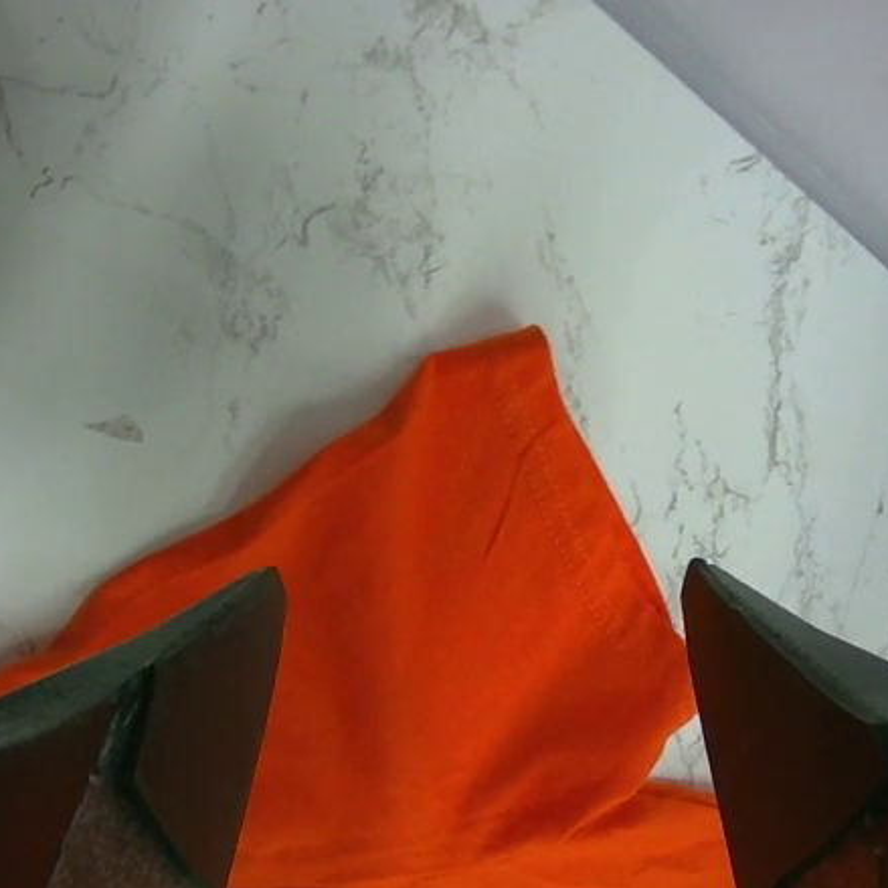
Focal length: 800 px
How far does the orange t-shirt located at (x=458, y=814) sit from the gripper fingertips, in cm? No need to be exact. Use a full sentence.

The straight-line distance between the gripper tips and the orange t-shirt is 12 cm.

